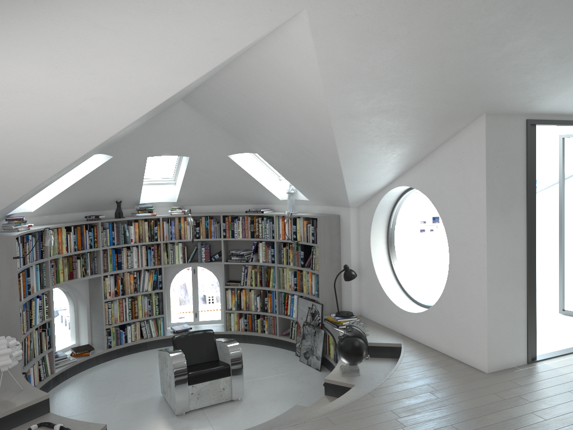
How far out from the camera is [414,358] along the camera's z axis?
5.15 metres

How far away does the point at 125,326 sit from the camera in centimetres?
745

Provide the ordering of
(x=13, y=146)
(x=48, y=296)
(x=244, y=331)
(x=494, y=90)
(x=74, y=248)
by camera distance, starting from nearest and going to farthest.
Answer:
(x=13, y=146), (x=494, y=90), (x=48, y=296), (x=74, y=248), (x=244, y=331)

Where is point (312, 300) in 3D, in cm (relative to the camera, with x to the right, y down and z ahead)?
(36, 141, 695)

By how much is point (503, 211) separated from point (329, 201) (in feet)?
8.63

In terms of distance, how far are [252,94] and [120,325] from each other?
14.8 ft

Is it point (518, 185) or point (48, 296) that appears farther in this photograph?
point (48, 296)

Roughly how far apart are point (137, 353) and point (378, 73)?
19.2ft

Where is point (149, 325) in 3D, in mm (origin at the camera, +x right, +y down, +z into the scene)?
(-2125, 1940, 7673)

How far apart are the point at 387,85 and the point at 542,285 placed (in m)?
5.59

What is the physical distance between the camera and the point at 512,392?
14.1ft

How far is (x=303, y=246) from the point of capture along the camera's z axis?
719cm

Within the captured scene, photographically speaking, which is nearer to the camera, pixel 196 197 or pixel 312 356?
pixel 312 356

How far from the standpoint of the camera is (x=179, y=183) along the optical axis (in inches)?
302

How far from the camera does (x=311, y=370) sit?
6648 millimetres

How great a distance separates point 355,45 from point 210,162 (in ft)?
13.6

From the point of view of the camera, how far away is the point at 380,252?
652 centimetres

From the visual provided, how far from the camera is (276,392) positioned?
19.7ft

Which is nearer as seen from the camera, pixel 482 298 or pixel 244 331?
pixel 482 298

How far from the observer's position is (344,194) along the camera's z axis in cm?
614

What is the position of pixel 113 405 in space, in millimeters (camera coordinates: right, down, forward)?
(-2016, 2392, 5791)

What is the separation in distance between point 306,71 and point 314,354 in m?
4.42

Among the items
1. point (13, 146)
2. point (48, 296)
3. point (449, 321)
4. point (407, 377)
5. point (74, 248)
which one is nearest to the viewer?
point (13, 146)
